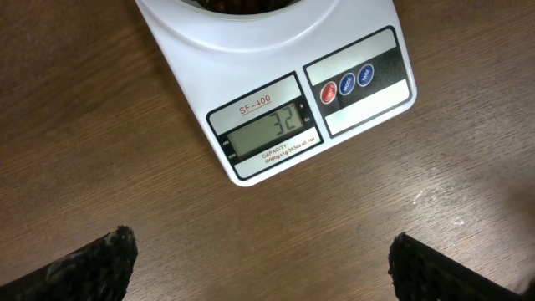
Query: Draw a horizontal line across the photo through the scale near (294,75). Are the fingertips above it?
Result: no
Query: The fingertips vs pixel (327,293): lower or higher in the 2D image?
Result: higher
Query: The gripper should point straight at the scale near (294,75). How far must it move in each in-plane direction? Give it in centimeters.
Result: 1.9 cm right, then 3.7 cm up
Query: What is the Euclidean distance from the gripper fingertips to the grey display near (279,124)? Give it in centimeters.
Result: 10.9 cm
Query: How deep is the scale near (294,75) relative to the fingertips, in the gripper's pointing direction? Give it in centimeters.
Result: 11.6 cm
